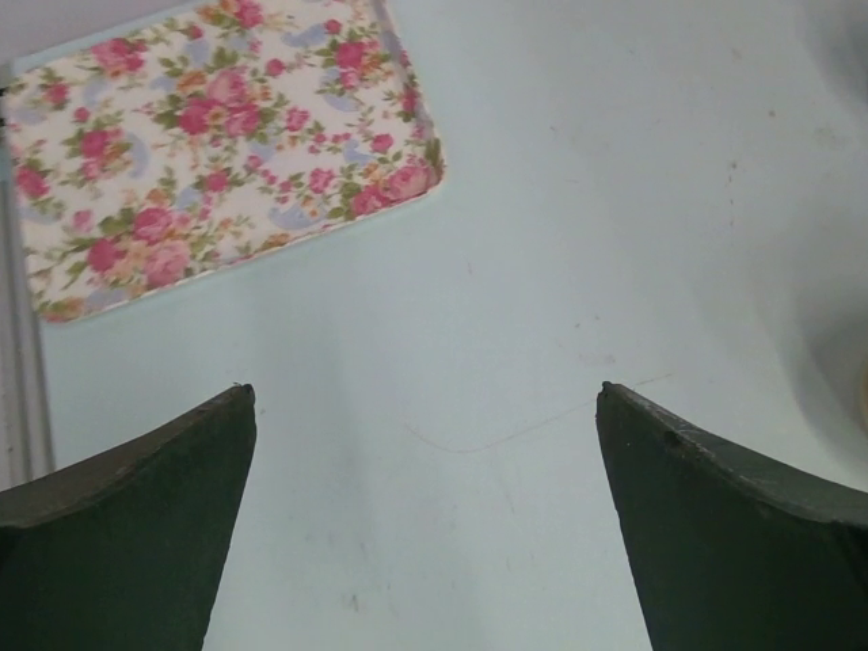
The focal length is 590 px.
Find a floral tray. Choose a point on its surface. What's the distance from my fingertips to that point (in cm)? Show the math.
Where the fingertips would meet: at (426, 401), depth ~ 14.9 cm
Floral tray: at (214, 136), depth ~ 42.3 cm
Ahead = object depth - fingertip depth = 42.3 - 14.9 = 27.4 cm
Right of the fingertips ~ -15.7 cm
Down from the fingertips ~ -15.7 cm
Distance = sqrt(ahead**2 + right**2 + down**2) = sqrt(27.4**2 + (-15.7)**2 + (-15.7)**2) = 35.3 cm
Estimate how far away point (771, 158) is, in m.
0.38
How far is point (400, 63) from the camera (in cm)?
42.3
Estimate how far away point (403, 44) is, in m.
0.43
